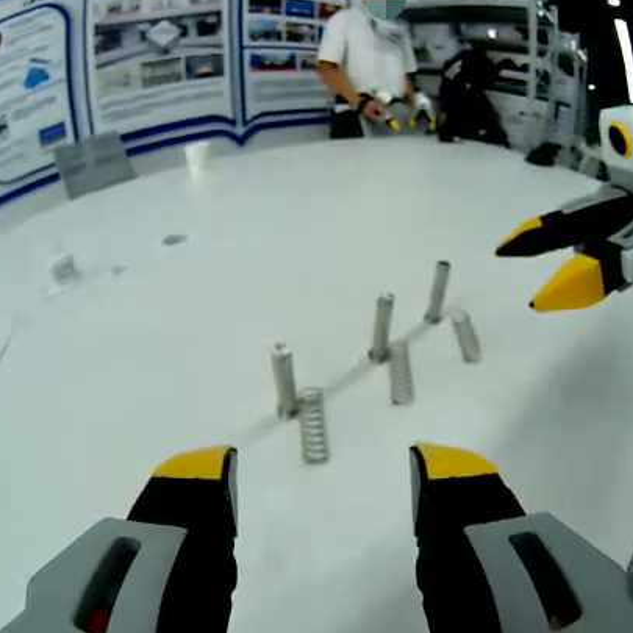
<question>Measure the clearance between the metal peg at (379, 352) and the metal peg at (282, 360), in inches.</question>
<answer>2.8</answer>
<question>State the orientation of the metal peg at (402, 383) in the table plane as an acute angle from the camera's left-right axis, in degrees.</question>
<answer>82</answer>
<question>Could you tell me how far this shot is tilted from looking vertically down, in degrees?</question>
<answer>52</answer>
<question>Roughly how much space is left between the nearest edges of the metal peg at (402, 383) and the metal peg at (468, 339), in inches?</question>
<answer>1.8</answer>
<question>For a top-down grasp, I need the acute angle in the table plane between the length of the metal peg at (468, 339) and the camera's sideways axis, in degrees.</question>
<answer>86</answer>
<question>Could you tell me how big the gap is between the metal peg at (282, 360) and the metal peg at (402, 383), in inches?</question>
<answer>2.5</answer>
